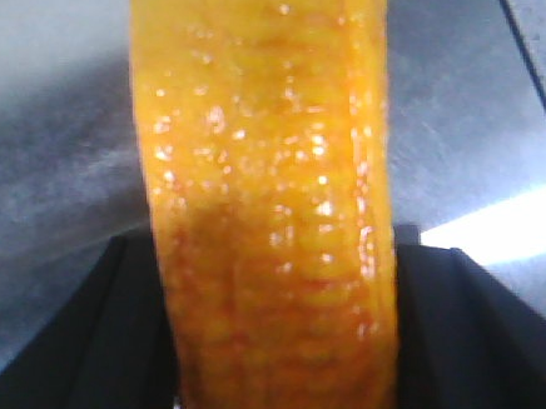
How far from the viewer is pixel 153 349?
0.289ft

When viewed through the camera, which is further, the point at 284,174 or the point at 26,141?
the point at 26,141

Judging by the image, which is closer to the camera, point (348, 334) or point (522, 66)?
point (348, 334)

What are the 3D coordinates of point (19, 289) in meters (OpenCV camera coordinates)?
(-0.052, 0.017, 0.131)

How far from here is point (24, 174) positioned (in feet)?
0.428

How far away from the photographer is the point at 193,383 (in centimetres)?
9.7

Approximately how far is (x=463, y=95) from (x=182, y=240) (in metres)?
0.077

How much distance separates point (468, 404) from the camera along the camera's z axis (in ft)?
0.263

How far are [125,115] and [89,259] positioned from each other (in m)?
0.031

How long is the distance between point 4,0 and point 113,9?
0.022 metres

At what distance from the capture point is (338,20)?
0.291ft

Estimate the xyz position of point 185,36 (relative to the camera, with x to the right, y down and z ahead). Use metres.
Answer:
(-0.013, -0.024, 0.088)

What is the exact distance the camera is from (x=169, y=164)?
0.092 m

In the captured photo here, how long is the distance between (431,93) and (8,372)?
99mm

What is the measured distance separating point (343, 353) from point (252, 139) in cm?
3.4

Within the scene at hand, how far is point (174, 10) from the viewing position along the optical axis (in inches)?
3.46

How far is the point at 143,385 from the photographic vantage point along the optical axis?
8.2 cm

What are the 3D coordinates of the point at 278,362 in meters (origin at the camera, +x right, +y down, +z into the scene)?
(0.001, 0.023, 0.093)

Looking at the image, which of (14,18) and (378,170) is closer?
(378,170)

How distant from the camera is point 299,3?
3.45 inches

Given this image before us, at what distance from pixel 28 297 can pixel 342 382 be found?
0.071 metres
